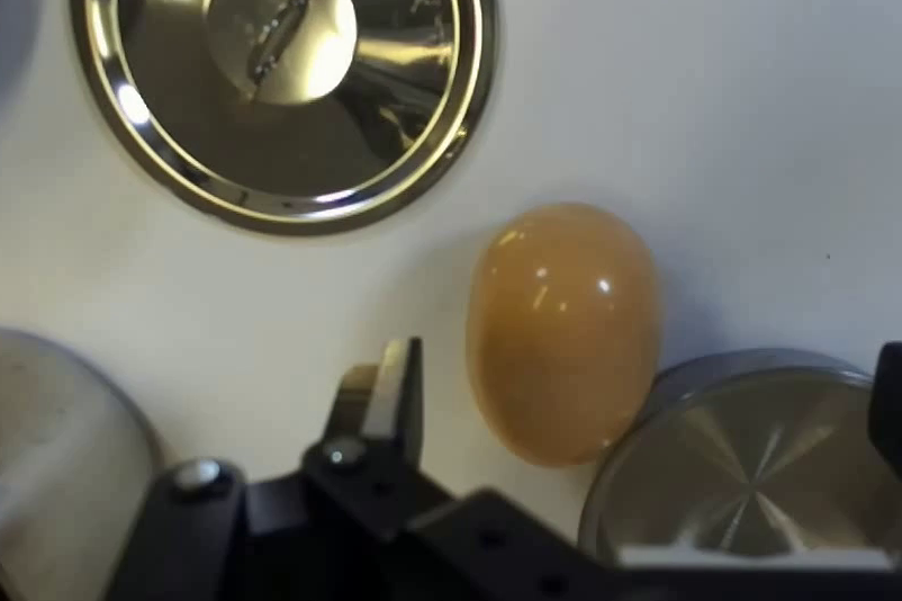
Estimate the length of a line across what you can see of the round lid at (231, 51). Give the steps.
Actual span ≈ 9.9 cm
Edge pixels: (80, 51), (492, 51)
Span in the image = 492 - 80 = 412 px
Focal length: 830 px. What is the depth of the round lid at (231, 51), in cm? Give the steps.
Distance from the camera = focal length · actual span / span in the image = 830 · 9.9 / 412 = 19.9 cm
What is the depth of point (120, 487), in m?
0.220
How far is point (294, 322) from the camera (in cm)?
22.1
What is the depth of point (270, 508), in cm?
11.0
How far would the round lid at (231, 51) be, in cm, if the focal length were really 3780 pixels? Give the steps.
Distance from the camera = focal length · actual span / span in the image = 3780 · 9.9 / 412 = 90.8 cm
